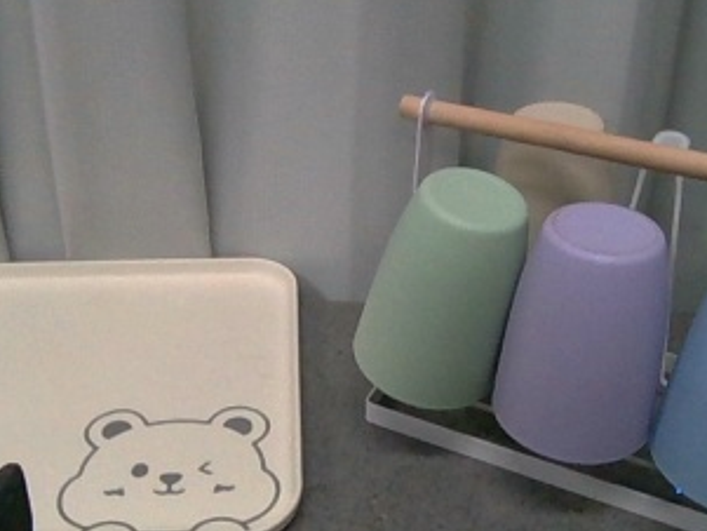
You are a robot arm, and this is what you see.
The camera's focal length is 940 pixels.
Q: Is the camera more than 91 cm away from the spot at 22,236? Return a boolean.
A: false
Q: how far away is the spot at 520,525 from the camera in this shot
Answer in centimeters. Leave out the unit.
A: 48.3
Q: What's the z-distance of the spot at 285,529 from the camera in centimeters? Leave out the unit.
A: 47.5
